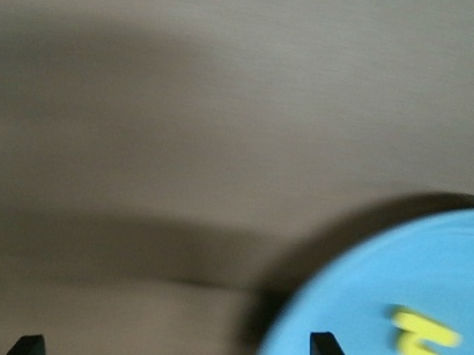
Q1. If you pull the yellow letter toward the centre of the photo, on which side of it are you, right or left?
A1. left

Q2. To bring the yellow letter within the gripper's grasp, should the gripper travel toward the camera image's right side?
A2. yes

